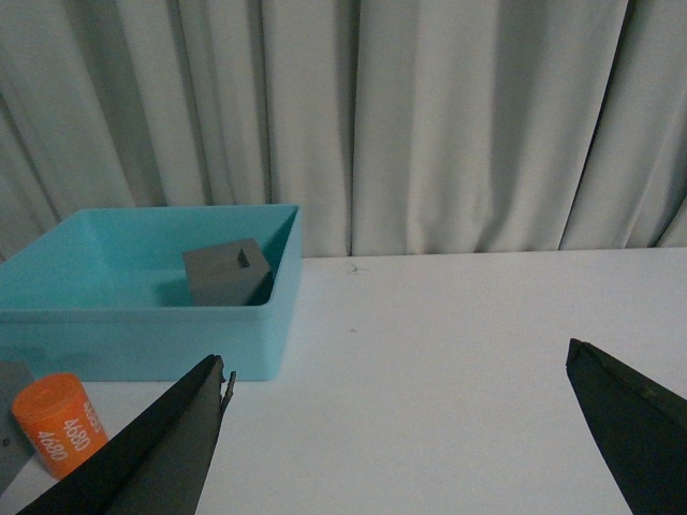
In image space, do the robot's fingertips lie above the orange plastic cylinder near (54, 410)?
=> yes
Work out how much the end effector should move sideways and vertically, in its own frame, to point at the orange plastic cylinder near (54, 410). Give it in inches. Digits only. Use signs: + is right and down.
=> (-9.1, 7.5)
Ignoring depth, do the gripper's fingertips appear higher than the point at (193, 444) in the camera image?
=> yes
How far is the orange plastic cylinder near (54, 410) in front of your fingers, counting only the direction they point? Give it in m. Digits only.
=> 0.147
